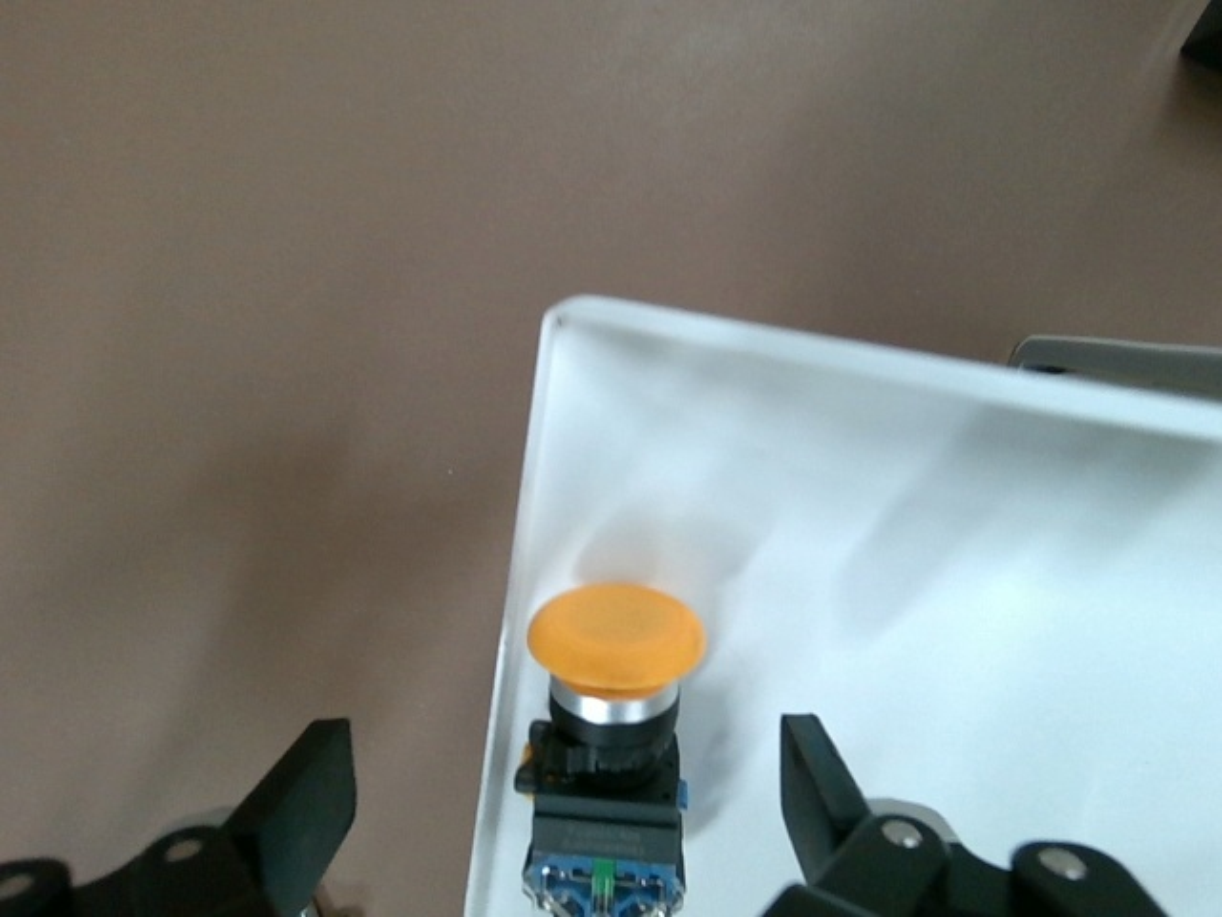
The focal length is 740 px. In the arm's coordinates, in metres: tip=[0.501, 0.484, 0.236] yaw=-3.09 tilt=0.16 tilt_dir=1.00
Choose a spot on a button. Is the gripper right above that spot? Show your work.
Button: pixel (606, 747)
Going straight down, the gripper lands at: (571, 711)
Error right in the picture ≈ 0.008 m
Error up in the picture ≈ -0.009 m
Picture right, in the arm's axes = (cos(yaw), sin(yaw)) = (cos(-3.09), sin(-3.09)) = (-0.999, -0.052)
Picture up, in the arm's axes = (-sin(yaw), cos(yaw)) = (0.052, -0.999)
Move = error right × picture right + error up × picture up = 0.008 × (-0.999, -0.052) + (-0.009) × (0.052, -0.999) = (-0.008, 0.009) m
Goal = tip + move = (0.501, 0.484) + (-0.008, 0.009) = (0.493, 0.493) m
Distance to move = √((-0.008)² + 0.009²) = 0.012 m
Lined up (within 0.02 m)? 0.012 < 0.02, so yes
